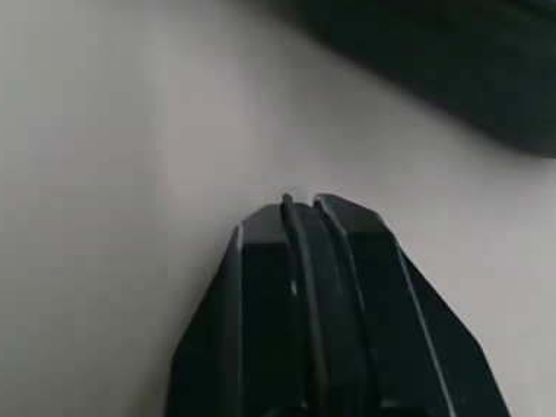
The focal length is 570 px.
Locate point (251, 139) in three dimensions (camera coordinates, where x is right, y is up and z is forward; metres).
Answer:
(-0.005, 0.013, 0.104)

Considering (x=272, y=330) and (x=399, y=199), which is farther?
(x=399, y=199)

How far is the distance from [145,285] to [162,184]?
18 mm

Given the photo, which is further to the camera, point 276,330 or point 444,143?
point 444,143

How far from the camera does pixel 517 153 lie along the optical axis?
11.1 centimetres

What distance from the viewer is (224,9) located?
0.365 feet

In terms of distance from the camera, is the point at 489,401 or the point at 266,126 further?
the point at 266,126

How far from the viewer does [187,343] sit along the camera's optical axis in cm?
6.5

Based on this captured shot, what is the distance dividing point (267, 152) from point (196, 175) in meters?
0.014

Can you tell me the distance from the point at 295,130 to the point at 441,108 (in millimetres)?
29

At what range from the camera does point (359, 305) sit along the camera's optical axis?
0.067m

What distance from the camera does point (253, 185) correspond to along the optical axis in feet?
0.330

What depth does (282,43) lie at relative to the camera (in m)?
0.111

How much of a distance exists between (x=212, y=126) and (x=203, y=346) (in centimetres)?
5.0

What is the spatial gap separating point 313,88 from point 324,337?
2.29 inches

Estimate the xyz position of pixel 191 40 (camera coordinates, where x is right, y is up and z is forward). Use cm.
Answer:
(-1.7, 3.3, 10.9)

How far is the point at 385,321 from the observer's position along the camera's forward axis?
65 millimetres

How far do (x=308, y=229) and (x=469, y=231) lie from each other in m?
0.042

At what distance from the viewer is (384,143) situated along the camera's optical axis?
0.354 feet

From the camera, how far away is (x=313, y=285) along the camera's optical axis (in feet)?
0.223

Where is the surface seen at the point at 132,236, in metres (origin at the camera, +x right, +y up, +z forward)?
(-0.024, -0.005, 0.094)
